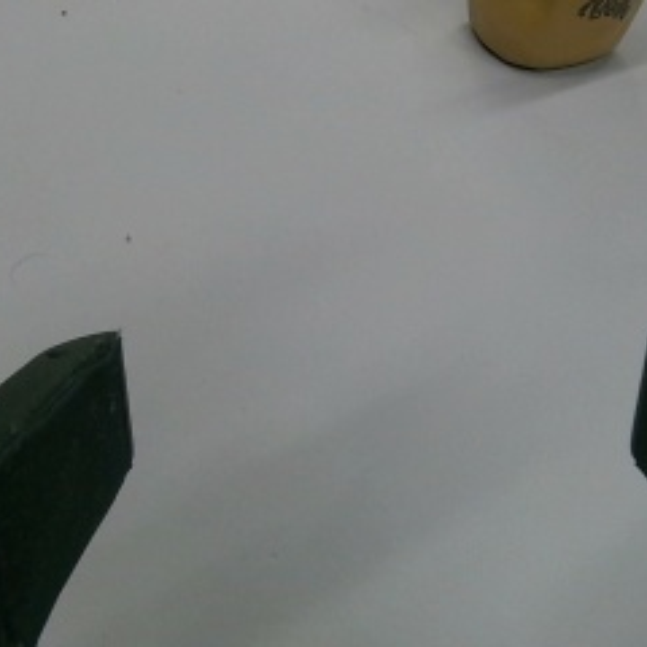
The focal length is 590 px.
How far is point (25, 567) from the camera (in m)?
0.066
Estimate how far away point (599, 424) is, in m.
0.182
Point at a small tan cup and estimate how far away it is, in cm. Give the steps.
Pixel: (548, 33)
Edge pixels: (475, 35), (624, 35)
Size in pixels = 624 - 475 = 149 px
Physical size ≈ 7.4 cm
Distance from the camera = focal length · physical size / size in pixels = 590 · 7.4 / 149 = 29.3 cm
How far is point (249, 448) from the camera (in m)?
0.171
